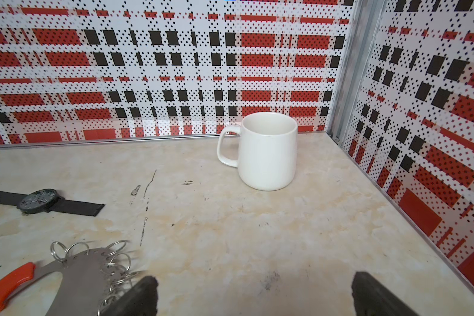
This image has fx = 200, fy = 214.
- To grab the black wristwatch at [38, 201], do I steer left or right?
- Left
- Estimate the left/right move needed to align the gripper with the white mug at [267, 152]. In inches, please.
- Right: 0.8 in
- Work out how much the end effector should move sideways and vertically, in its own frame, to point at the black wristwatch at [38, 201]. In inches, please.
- Left: 11.4 in; down: 2.5 in
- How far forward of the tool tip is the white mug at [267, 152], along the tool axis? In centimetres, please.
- ~19.2 cm
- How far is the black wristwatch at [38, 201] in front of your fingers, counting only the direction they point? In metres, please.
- ~0.170 m
